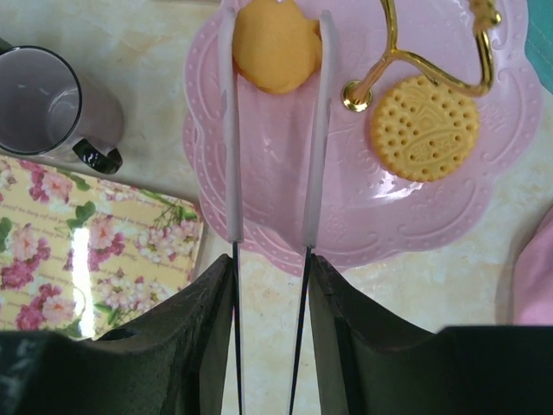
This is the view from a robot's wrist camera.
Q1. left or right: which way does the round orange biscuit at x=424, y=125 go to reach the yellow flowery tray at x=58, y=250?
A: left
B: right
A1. A

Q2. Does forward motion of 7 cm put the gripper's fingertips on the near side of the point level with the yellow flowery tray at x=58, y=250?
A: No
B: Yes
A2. B

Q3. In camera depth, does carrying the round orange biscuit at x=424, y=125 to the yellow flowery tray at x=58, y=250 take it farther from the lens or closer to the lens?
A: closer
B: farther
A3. B

